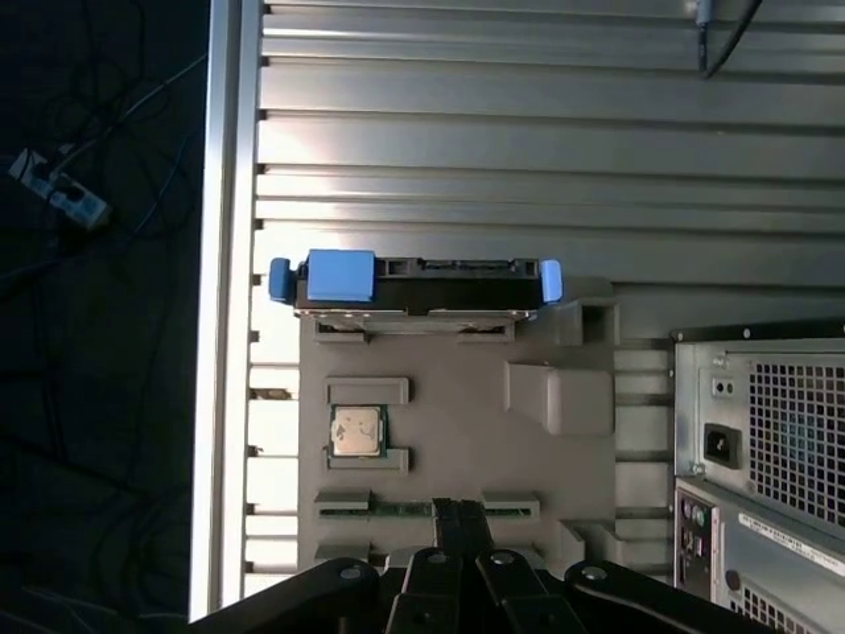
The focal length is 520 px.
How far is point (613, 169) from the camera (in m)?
0.38
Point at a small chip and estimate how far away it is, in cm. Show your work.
Pixel: (357, 425)
Endpoints: (330, 431), (383, 431)
Size in pixels = 383 - 330 = 53 px
Actual size ≈ 3.5 cm
Distance from the camera = focal length × actual size / size in pixels = 520 × 3.5 / 53 = 34.3 cm
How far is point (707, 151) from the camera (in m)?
0.38
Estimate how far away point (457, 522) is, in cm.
13.3
